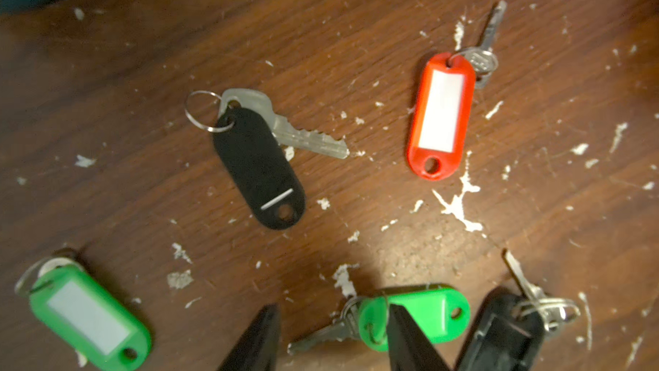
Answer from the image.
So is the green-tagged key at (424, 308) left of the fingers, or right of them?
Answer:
Right
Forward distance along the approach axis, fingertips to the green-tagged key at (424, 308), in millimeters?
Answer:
6 mm
